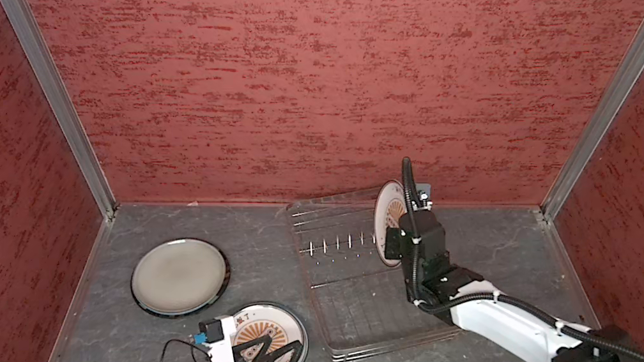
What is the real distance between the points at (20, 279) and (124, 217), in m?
0.356
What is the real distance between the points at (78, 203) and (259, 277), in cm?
49.0
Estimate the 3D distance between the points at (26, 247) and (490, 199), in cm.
113.7
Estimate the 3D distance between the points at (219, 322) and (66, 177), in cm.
64.6
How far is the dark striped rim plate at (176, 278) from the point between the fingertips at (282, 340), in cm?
39.7
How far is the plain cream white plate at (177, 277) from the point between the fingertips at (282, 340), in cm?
39.7
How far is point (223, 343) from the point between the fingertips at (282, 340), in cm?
11.3
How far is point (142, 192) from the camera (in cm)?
126.2
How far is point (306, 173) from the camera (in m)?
1.199
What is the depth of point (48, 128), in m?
1.014
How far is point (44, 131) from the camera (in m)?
0.994
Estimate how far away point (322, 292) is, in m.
1.060
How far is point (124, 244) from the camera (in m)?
1.165
